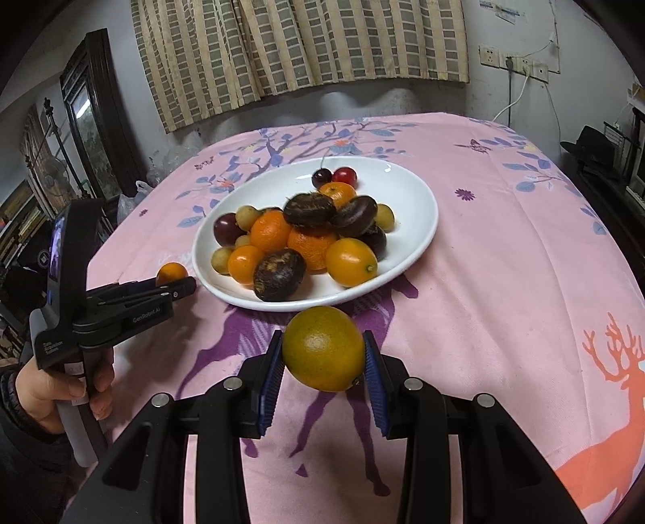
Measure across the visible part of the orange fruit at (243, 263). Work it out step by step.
Real size: about 3.3 cm
Opposite edges: (236, 281), (251, 245)
Size in the image = sqrt((251 - 236)^2 + (281 - 245)^2) = 39 px
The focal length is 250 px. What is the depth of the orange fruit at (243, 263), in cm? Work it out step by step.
Distance = focal length * real size / size in the image = 250 * 3.3 / 39 = 21.2 cm
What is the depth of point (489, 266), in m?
0.19
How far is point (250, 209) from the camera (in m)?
0.23
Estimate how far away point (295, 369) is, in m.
0.11
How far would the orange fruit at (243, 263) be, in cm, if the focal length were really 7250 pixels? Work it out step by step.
Distance = focal length * real size / size in the image = 7250 * 3.3 / 39 = 613.5 cm
